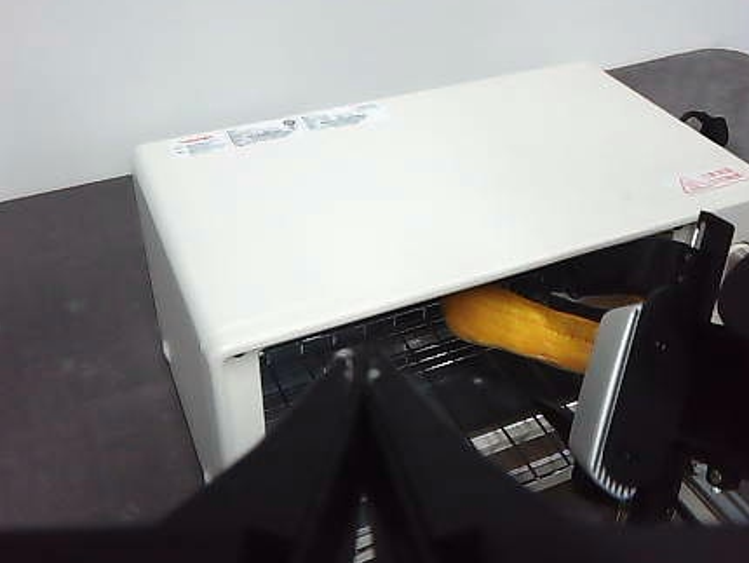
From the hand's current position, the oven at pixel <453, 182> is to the right.
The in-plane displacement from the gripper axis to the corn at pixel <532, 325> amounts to 4 inches right and 5 inches down.
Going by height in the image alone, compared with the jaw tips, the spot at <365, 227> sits higher.
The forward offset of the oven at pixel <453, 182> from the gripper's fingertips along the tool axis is 14 inches.
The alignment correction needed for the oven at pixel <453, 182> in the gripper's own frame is 2 inches right and 3 inches down.
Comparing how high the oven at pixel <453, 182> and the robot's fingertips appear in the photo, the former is higher.
